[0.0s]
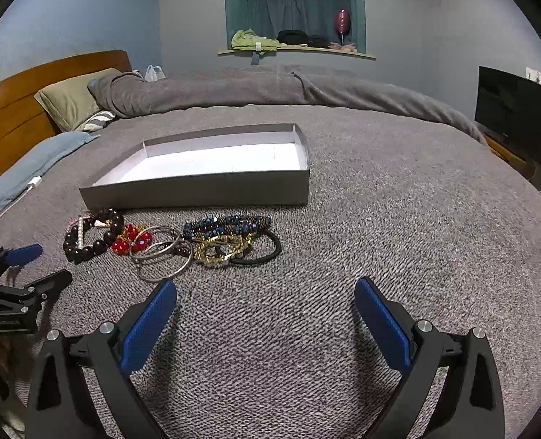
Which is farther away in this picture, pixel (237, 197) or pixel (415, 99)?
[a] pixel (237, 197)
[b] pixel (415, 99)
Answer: [b] pixel (415, 99)
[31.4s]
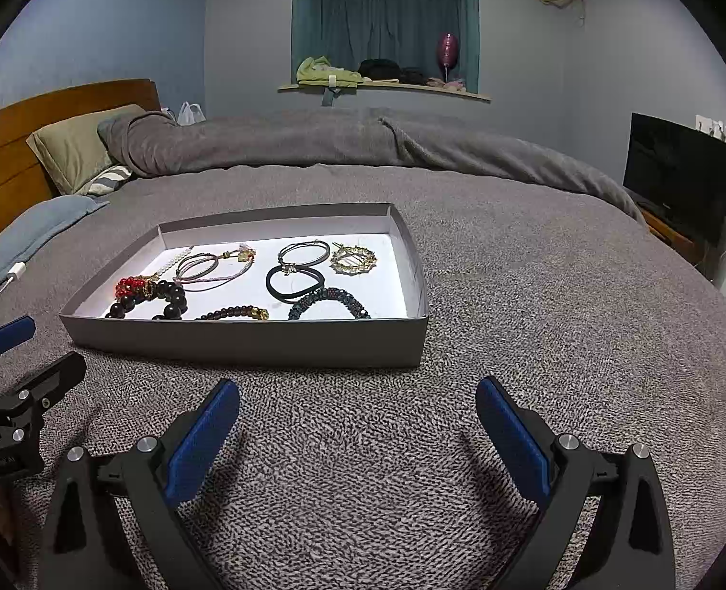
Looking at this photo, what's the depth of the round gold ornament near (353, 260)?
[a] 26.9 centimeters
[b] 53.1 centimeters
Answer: [a] 26.9 centimeters
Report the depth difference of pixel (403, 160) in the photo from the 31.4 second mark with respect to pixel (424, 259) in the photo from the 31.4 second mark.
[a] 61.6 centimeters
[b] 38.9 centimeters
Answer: [b] 38.9 centimeters
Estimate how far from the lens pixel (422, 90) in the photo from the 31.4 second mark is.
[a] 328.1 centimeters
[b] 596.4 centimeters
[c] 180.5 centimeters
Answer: [c] 180.5 centimeters
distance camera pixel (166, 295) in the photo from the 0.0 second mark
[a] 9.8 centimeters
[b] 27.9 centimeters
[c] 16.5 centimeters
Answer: [a] 9.8 centimeters
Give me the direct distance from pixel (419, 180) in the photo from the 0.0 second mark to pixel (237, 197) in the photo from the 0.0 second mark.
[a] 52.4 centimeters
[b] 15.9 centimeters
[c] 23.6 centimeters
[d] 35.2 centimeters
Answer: [c] 23.6 centimeters
